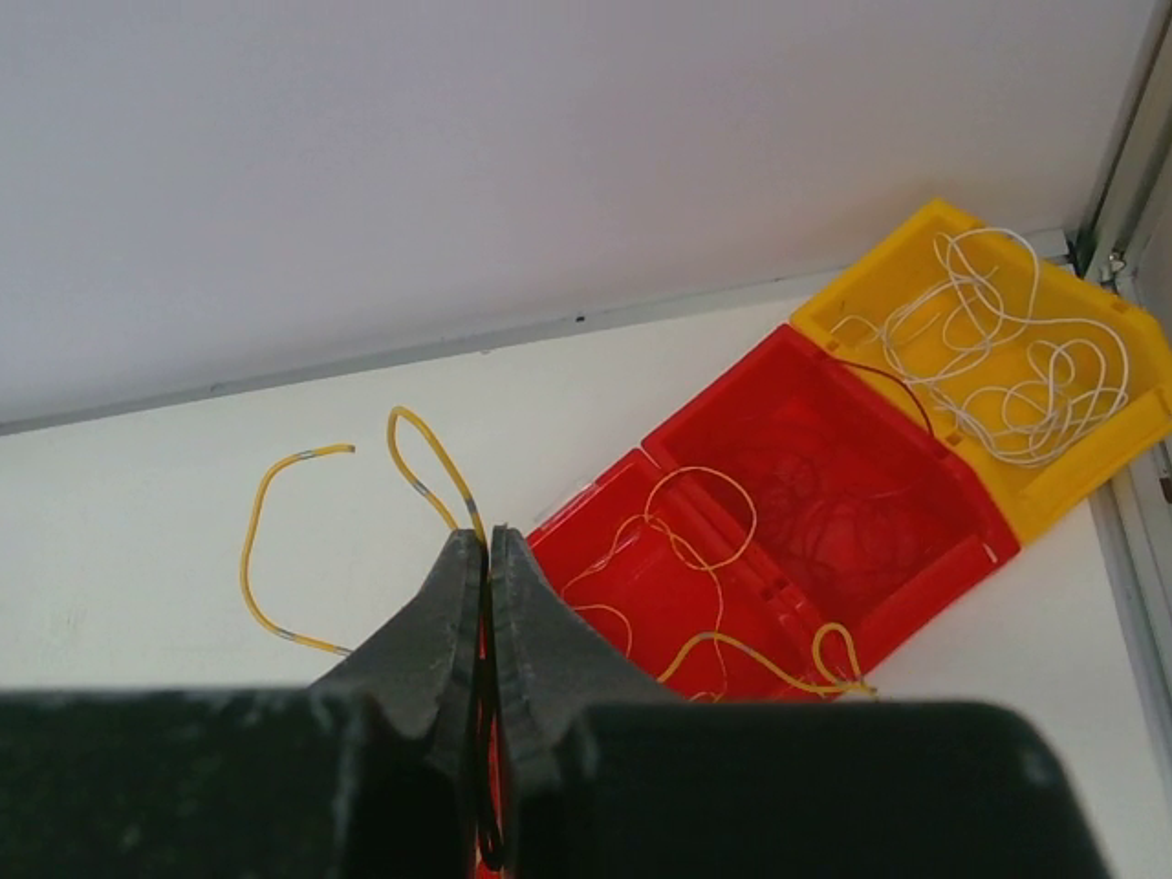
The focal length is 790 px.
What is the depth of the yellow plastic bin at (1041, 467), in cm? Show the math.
Physical size: about 18.2 cm
Edge pixels: (886, 239), (1123, 463)
Size in pixels = sqrt((1123 - 886)^2 + (463 - 239)^2) = 326 px
Depth = focal length * physical size / size in pixels = 790 * 18.2 / 326 = 44.1 cm
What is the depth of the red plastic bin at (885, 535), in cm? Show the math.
Physical size: about 18.3 cm
Edge pixels: (726, 372), (944, 609)
Size in pixels = sqrt((944 - 726)^2 + (609 - 372)^2) = 322 px
Depth = focal length * physical size / size in pixels = 790 * 18.3 / 322 = 44.9 cm
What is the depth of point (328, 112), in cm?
49.4
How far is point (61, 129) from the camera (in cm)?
52.0
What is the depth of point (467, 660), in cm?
8.6
